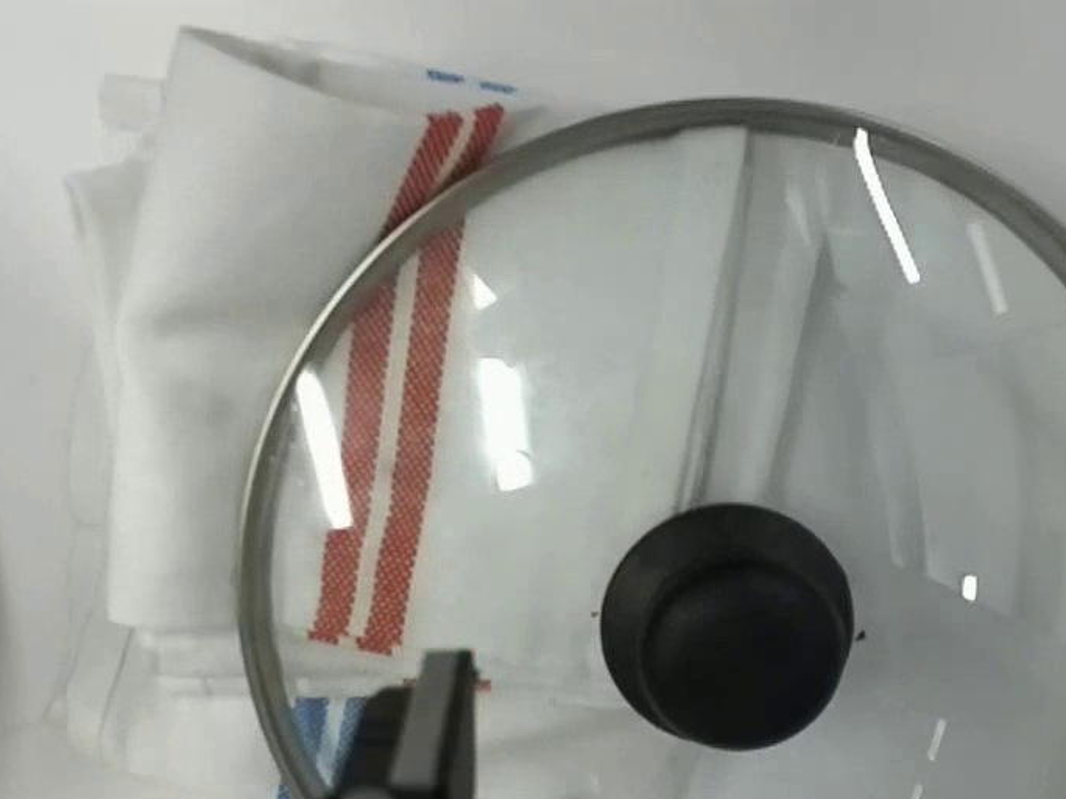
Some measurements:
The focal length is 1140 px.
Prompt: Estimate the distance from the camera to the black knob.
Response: 258 millimeters

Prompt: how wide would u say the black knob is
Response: 58 millimeters

